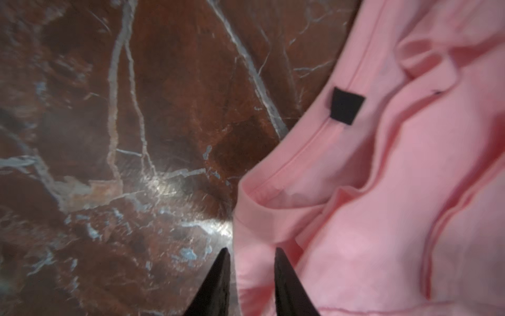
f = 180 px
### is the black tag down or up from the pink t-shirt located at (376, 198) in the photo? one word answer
up

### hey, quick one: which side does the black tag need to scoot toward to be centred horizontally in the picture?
left

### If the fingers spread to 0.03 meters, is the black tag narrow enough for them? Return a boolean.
true

